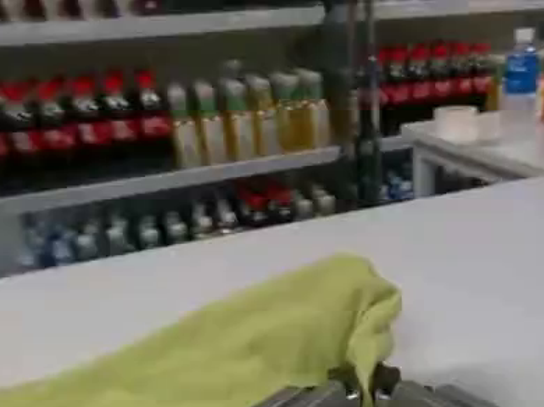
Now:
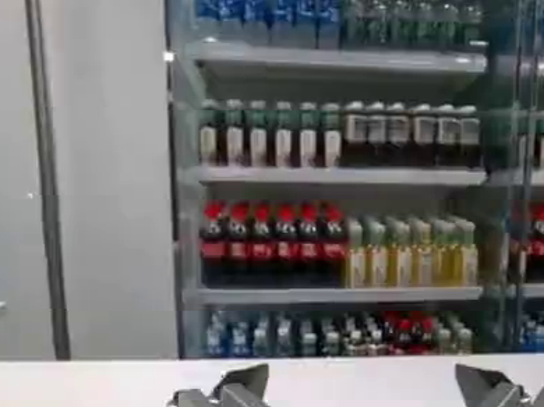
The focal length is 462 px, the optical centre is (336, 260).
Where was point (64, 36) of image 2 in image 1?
out of view
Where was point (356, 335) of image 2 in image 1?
[205, 222]
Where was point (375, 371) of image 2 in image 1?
[157, 268]
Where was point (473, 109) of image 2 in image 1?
out of view
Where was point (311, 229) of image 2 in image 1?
[119, 103]
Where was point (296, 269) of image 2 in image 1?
[113, 156]
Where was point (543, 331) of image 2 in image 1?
[407, 185]
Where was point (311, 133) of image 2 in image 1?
out of view
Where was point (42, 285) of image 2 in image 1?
out of view
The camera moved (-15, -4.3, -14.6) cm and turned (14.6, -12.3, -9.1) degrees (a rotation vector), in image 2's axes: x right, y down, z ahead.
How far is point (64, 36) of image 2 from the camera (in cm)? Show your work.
Match in image 1: out of view, so can't triangulate
Depth by eye ≈ 177.6 cm
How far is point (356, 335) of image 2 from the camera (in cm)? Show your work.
Match in image 1: (205, 222)
Lens distortion: small
Corrected for the turn = (205, 222) rotated by (-14.6, 12.3, 9.1) degrees = (305, 328)
Disparity in x = 305 - 356 = -51 px
Pixels from centre = 305 - 336 = -31 px
Depth = (focal length · move right - pixels from centre · move ahead) / disparity = (462 · (-15) - (-31) · (-14.6)) / (-51) = (-6930 - 452.6) / (-51) = -7382.6 / (-51) = 144.8 cm
